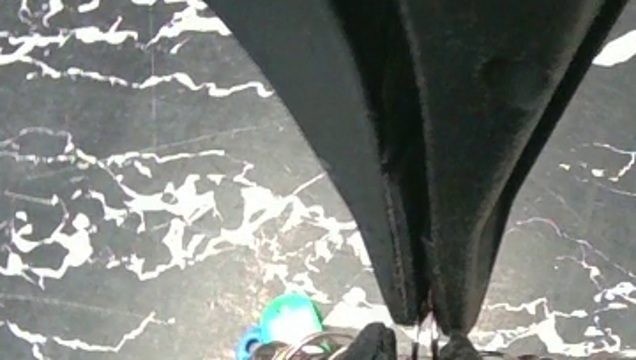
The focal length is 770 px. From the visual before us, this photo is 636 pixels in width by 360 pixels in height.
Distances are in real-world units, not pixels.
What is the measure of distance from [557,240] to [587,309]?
0.03m

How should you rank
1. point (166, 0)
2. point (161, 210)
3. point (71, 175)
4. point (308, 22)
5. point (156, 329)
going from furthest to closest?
point (166, 0) → point (71, 175) → point (161, 210) → point (156, 329) → point (308, 22)

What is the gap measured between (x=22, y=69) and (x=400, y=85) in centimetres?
35.8

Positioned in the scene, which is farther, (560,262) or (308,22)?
(560,262)

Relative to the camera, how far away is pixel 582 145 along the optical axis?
1.024 ft

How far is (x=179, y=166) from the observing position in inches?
14.13

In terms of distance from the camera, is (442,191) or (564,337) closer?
(442,191)

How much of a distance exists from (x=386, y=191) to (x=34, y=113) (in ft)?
1.06

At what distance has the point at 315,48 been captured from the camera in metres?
0.09

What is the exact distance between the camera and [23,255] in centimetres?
35.6

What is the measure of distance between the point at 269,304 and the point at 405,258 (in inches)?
7.61

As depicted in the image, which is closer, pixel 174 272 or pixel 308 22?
pixel 308 22

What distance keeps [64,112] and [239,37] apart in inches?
12.63

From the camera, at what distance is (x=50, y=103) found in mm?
398

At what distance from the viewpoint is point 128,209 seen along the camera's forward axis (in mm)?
355

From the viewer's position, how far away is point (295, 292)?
313 millimetres

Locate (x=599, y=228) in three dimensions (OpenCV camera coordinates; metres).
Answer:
(0.112, 0.019, 0.292)

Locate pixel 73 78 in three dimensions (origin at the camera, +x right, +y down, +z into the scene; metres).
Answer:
(-0.119, -0.049, 0.403)

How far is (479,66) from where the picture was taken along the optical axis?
0.266 feet

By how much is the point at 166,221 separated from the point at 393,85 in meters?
0.26

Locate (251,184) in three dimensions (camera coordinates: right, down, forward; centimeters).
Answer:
(-2.8, 0.3, 34.5)

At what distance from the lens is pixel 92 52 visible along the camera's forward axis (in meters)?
0.41

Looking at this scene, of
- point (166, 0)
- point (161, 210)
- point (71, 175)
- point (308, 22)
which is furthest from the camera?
point (166, 0)
